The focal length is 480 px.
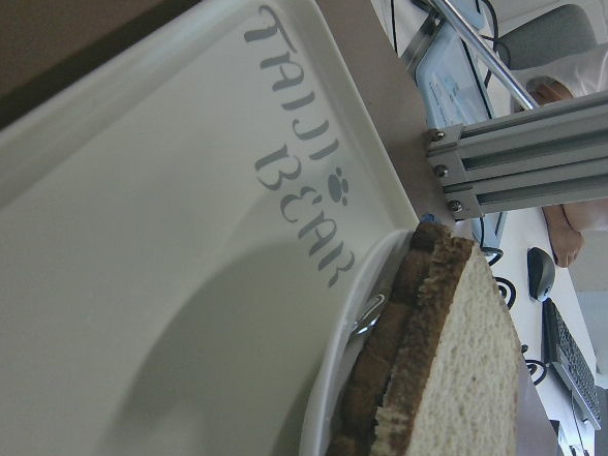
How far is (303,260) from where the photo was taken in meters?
0.226

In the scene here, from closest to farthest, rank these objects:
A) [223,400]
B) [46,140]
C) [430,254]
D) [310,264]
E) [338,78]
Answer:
[46,140]
[223,400]
[430,254]
[310,264]
[338,78]

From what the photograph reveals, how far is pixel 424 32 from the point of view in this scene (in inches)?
19.57

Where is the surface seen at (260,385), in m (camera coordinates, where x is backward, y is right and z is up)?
(-0.194, -0.018, -0.064)

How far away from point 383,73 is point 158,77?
186mm

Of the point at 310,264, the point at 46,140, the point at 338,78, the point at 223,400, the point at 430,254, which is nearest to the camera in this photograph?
the point at 46,140

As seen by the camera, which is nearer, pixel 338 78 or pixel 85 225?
pixel 85 225

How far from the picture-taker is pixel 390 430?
0.155 metres

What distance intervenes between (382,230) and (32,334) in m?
0.202

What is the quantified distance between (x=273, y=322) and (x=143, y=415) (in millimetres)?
67

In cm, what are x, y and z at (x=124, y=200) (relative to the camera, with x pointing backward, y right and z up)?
(-15.7, -5.9, 0.9)

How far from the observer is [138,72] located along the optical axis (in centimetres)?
16.4

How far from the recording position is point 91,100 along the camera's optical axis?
0.149 metres

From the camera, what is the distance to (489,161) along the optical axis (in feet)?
1.120

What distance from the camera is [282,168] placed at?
0.222 metres

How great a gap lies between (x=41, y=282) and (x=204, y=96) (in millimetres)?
93

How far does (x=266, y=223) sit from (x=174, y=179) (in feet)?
0.161

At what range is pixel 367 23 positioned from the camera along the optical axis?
309mm

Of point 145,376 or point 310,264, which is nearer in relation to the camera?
point 145,376

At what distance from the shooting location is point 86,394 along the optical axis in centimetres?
14.0

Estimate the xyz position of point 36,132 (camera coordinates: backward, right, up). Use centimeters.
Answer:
(-13.5, -7.6, 2.7)

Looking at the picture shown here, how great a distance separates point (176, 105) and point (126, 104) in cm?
2.1

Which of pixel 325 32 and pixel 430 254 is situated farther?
pixel 325 32
